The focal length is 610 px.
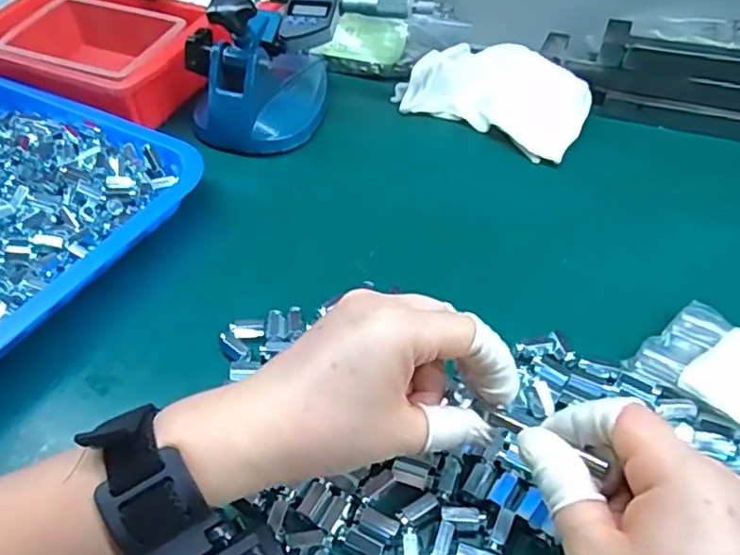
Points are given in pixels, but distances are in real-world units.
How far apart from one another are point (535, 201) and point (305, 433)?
0.312m

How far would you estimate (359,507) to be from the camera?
296 mm

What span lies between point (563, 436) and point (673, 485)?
2.06 inches

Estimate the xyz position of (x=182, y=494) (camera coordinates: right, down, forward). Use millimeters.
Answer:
(-72, 82, 224)

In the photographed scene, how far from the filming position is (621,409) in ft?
0.810

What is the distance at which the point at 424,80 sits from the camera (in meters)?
0.552

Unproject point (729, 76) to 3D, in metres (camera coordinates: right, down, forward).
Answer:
(0.279, -0.158, 0.521)

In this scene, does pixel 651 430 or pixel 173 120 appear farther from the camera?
pixel 173 120

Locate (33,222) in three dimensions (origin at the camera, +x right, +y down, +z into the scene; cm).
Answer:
(-23.5, -3.9, 40.4)

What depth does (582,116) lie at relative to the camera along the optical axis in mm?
518

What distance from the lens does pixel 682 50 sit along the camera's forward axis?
53.3 cm

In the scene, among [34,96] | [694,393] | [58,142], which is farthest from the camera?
[34,96]

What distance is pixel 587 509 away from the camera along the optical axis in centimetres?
23.4

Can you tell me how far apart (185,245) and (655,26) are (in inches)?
16.78

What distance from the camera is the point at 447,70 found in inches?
21.45

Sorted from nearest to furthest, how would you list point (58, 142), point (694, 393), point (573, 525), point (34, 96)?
point (573, 525) < point (694, 393) < point (58, 142) < point (34, 96)

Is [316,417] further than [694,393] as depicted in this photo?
No

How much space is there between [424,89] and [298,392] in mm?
384

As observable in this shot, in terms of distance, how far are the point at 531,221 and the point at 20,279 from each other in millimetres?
360

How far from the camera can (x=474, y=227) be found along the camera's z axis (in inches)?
18.21

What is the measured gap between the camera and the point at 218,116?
493 mm

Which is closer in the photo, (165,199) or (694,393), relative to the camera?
(694,393)

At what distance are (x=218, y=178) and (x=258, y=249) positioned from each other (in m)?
0.088
